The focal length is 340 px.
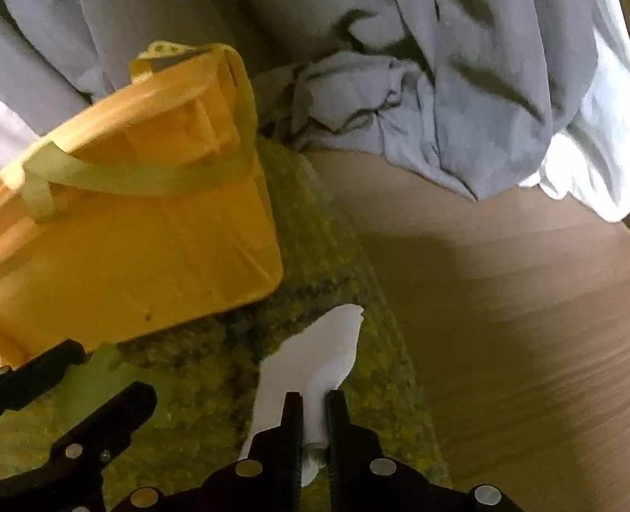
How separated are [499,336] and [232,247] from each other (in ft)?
0.559

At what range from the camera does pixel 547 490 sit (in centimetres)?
10.9

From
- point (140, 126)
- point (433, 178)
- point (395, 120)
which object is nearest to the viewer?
point (140, 126)

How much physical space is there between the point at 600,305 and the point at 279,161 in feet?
1.043

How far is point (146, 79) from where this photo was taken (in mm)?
257

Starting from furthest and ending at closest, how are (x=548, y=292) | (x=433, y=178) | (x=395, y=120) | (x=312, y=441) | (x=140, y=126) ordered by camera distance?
(x=395, y=120), (x=433, y=178), (x=548, y=292), (x=140, y=126), (x=312, y=441)

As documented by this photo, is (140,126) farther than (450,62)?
No

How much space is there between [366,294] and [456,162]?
15.4 centimetres

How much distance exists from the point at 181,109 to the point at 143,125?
0.059 feet

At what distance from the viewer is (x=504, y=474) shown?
0.122 m

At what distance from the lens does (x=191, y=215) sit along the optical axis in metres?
0.176

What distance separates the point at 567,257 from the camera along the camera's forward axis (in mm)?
212

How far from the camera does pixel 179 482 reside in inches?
5.65

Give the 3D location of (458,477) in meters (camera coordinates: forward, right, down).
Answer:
(0.127, 0.070, 0.103)

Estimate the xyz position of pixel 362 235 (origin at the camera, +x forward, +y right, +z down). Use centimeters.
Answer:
(26.3, 3.7, -1.6)

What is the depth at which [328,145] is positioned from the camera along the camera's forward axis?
1.212 feet

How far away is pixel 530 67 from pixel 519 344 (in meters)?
0.189

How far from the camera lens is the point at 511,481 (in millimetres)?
119

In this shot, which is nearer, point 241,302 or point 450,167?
point 241,302

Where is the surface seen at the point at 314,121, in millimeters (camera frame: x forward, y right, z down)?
(361, -1, -151)

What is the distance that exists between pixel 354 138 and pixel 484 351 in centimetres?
25.8

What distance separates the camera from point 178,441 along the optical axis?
0.531 feet

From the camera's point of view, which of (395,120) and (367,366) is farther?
(395,120)
